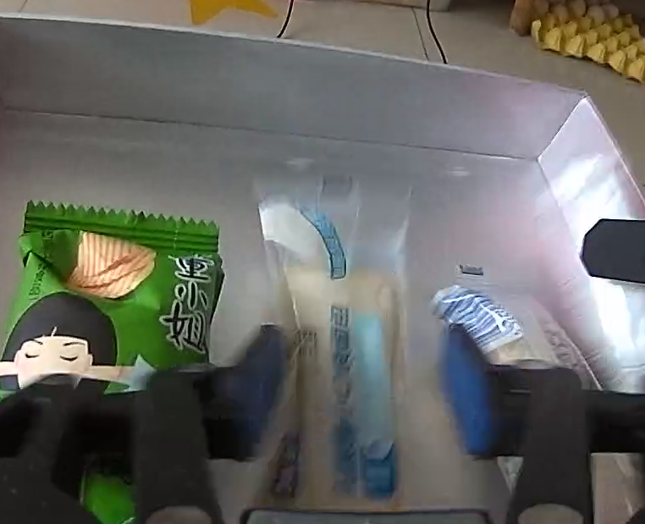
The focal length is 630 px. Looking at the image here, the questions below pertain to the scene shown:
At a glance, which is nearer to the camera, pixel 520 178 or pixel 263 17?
pixel 520 178

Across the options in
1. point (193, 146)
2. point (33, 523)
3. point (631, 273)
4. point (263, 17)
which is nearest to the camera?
point (33, 523)

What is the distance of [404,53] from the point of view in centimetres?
86.8

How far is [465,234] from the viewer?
0.24m

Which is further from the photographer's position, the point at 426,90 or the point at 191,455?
the point at 426,90

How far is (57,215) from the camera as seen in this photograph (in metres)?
0.16

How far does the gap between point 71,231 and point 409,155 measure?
0.15 metres

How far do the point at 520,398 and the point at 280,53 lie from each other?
160 mm

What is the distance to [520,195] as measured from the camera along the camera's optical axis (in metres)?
0.27

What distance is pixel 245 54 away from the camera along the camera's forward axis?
0.701 feet

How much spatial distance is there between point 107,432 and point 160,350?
0.149 feet

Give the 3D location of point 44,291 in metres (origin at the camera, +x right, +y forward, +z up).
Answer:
(-0.065, 0.139, -0.008)

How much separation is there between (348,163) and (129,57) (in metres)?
0.09

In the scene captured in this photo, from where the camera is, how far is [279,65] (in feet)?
0.72

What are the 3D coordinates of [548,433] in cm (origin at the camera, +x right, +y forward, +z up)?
(3.1, 8.1, -2.4)

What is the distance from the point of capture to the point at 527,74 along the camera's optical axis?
3.035ft

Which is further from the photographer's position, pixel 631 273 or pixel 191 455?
pixel 631 273

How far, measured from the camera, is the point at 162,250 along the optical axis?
15.9 centimetres

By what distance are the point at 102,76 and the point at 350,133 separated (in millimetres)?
100

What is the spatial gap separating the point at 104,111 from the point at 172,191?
0.137 ft

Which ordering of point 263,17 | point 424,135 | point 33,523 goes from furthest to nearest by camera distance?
point 263,17, point 424,135, point 33,523

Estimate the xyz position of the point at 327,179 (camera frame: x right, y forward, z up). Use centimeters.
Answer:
(0.2, 23.9, 3.2)

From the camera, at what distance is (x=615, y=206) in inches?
9.27
